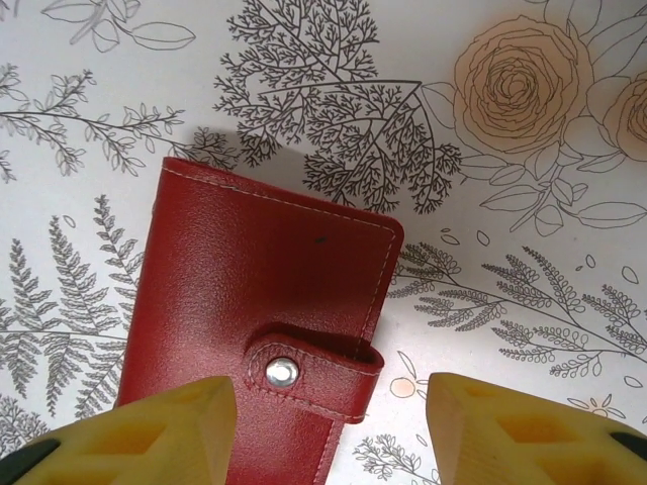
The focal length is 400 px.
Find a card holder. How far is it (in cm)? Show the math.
Position in the image: (263, 283)
Edges: (135, 307), (381, 357)
Apparent size = sqrt((381 - 135)^2 + (357 - 307)^2) = 251 px
Actual size: about 7.7 cm
Depth = focal length * actual size / apparent size = 400 * 7.7 / 251 = 12.3 cm
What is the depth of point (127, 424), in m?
0.070
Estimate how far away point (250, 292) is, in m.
0.114
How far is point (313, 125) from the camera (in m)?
0.124
